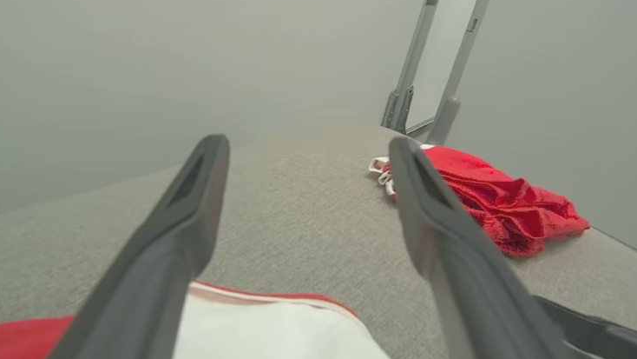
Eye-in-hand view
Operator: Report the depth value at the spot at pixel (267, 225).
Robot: around 32.9 centimetres
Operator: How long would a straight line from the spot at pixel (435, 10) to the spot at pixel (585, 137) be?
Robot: around 45.7 centimetres
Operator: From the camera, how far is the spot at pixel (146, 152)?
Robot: around 68.0 centimetres
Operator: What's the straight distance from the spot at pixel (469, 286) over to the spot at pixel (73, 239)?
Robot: around 28.0 centimetres
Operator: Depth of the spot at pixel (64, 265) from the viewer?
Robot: around 26.0 centimetres
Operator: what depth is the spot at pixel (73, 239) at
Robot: around 28.2 centimetres
